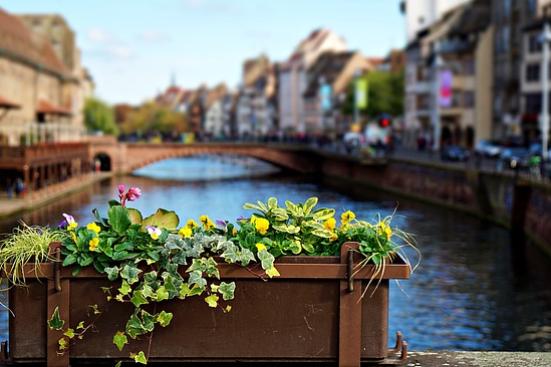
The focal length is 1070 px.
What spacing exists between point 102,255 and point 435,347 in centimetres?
1533

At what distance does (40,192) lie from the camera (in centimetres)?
5734

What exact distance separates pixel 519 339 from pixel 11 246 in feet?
56.4

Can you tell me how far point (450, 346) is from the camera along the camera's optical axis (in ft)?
68.9

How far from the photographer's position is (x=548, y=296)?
27297 millimetres

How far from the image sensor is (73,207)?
51296 millimetres

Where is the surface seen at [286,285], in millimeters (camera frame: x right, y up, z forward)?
(64, -587, 6182)

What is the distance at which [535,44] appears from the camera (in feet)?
259

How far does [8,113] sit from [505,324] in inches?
2104

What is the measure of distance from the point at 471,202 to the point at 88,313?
49.3m

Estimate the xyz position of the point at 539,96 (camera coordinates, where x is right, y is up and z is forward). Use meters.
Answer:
(19.24, 6.33, 78.36)

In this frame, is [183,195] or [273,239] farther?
[183,195]

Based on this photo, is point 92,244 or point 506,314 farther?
point 506,314

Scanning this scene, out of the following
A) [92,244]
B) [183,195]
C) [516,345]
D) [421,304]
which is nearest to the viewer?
[92,244]

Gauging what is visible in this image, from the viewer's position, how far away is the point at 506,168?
166 ft

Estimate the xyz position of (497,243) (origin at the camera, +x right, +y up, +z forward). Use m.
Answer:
(8.31, -2.24, 40.25)

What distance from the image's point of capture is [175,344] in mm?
6203

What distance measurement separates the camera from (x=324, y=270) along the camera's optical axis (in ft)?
20.1

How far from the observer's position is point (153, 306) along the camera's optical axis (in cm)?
621

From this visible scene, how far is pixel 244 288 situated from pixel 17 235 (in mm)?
1388

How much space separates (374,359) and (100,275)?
1679 mm

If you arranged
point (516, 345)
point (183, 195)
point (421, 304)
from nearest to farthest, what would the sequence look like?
point (516, 345) < point (421, 304) < point (183, 195)
